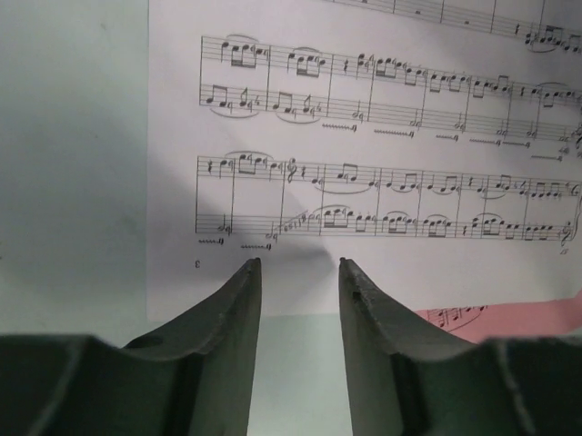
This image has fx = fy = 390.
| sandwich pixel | Not in frame |
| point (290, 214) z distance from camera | 152 mm |
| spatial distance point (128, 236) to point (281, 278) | 59 mm |
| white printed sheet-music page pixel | (372, 136) |
